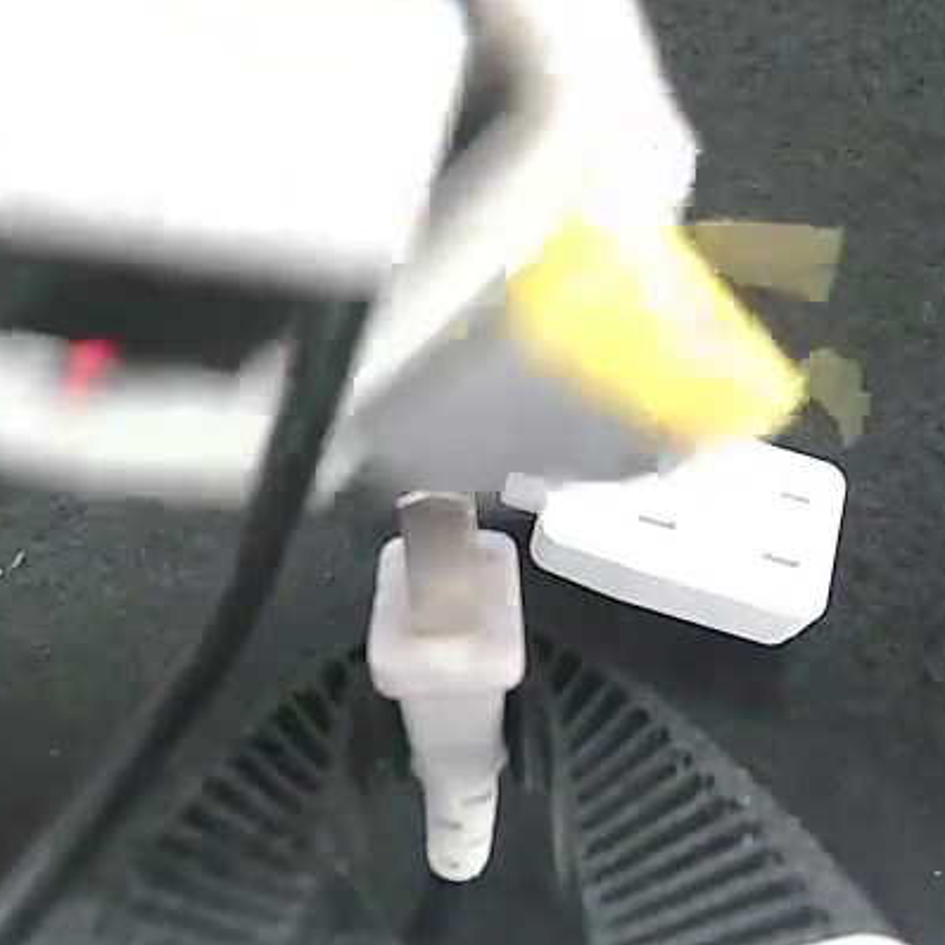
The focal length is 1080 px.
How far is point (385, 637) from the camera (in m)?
0.117
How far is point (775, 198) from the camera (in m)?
0.222
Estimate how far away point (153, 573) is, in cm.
17.8
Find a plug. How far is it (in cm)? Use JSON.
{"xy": [445, 649], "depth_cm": 11.6}
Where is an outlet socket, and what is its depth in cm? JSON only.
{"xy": [701, 542], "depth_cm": 17.3}
